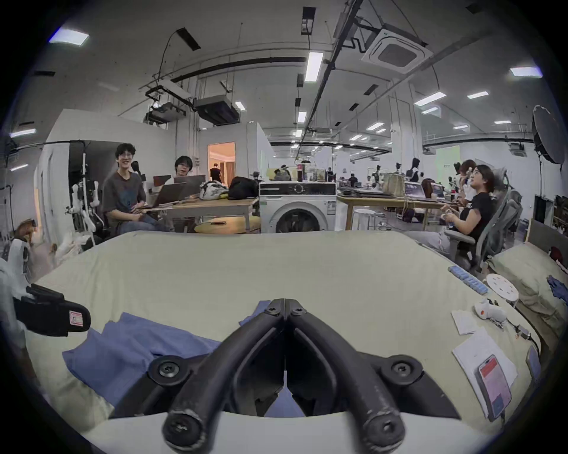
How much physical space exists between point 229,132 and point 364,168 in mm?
6105

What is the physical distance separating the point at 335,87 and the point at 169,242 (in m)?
8.072

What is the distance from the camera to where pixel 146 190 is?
383.8 centimetres

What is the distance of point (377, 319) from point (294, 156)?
844.9 cm

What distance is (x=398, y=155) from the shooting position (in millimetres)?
4840

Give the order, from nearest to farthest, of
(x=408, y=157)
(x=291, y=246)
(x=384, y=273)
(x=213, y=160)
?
(x=384, y=273), (x=291, y=246), (x=408, y=157), (x=213, y=160)

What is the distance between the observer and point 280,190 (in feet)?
3.966

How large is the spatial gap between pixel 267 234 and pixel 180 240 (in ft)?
1.685

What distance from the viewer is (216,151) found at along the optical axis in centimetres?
588.0

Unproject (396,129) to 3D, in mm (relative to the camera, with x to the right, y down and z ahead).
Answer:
(4210, -3664, 4672)

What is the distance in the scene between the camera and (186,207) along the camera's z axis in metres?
1.040

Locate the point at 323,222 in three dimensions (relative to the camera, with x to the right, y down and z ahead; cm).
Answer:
(30.6, -3.5, 127.9)

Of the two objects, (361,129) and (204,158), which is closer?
(204,158)

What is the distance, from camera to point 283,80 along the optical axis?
508.9cm

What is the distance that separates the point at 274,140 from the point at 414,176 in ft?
21.909

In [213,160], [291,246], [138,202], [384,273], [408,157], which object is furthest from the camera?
[213,160]

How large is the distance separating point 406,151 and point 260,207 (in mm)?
6221

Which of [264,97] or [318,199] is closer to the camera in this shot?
[318,199]

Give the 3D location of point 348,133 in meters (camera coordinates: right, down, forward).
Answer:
(3.307, -4.806, 7.399)

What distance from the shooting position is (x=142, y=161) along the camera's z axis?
3574 mm

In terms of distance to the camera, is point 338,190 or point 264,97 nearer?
point 338,190

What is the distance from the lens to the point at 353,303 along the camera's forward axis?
374 mm

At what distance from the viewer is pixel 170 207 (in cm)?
104.8
